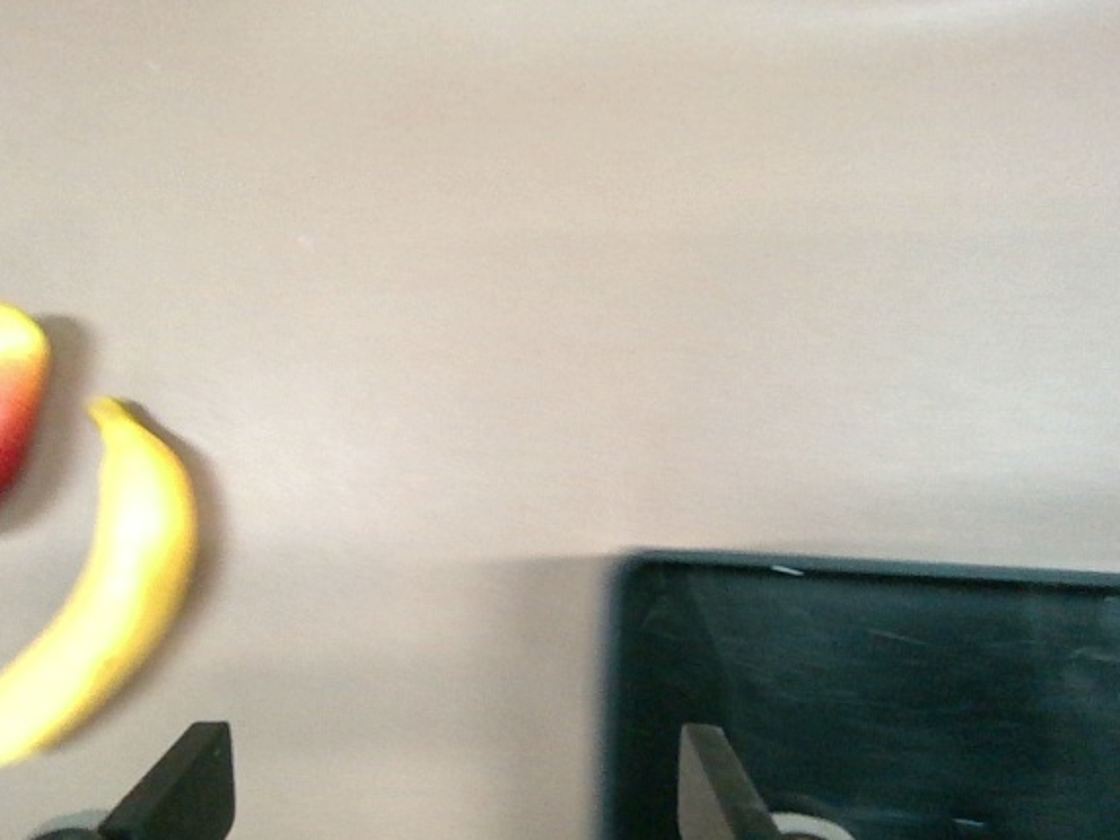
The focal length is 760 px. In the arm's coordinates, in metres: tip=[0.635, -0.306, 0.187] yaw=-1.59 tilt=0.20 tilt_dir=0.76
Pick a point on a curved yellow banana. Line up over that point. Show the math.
Curved yellow banana: pixel (116, 615)
Going straight down, the gripper lands at: (540, 632)
Offset right in the image: about -0.192 m
Offset up in the image: about 0.011 m
Image right, in the arm's axes = (cos(yaw), sin(yaw)) = (cos(-1.59), sin(-1.59)) = (-0.019, -1.000)
Image up, in the arm's axes = (-sin(yaw), cos(yaw)) = (1.000, -0.019)
Move = offset right * image right + offset up * image up = -0.192 * (-0.019, -1.000) + 0.011 * (1.000, -0.019) = (0.015, 0.192) m
Goal = tip + move = (0.635, -0.306) + (0.015, 0.192) = (0.650, -0.114) m
Distance to move = sqrt(0.015^2 + 0.192^2) = 0.193 m
Lined up to begin with (within 0.02 m)? 0.193 >= 0.02, so no
